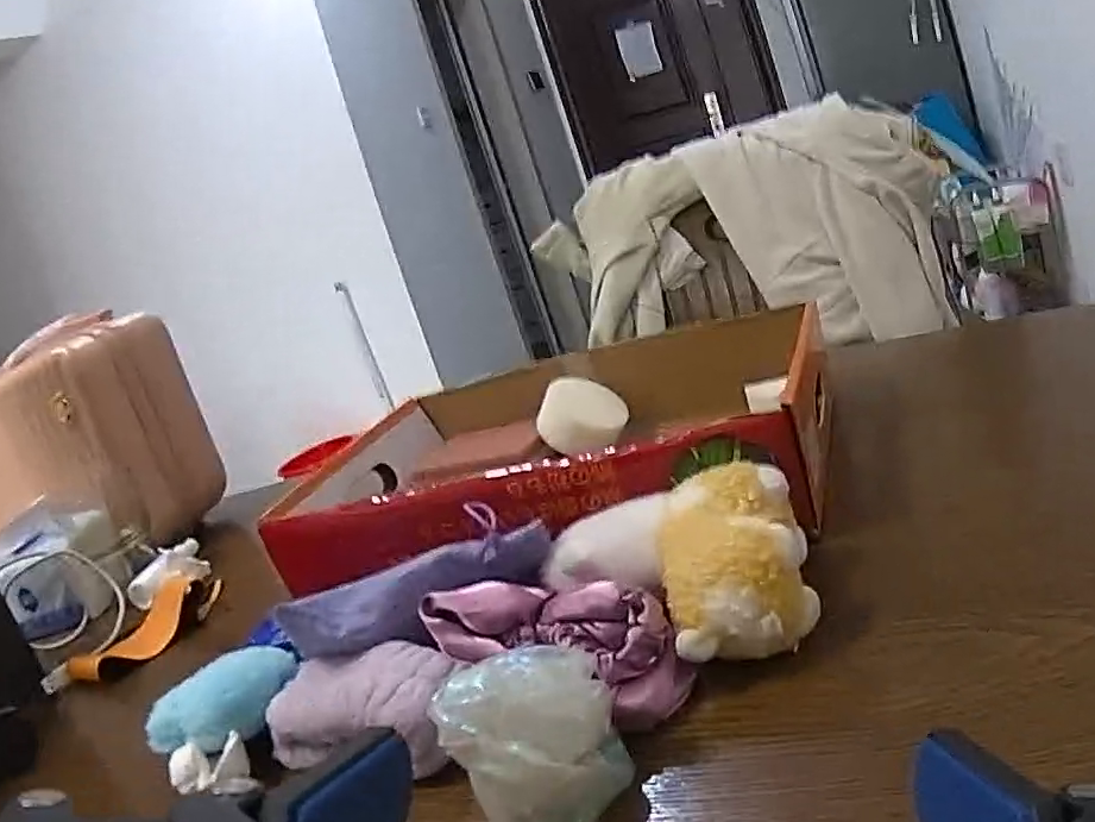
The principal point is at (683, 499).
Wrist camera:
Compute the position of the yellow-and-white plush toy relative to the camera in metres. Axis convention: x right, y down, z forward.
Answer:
(0.024, 0.007, 0.333)
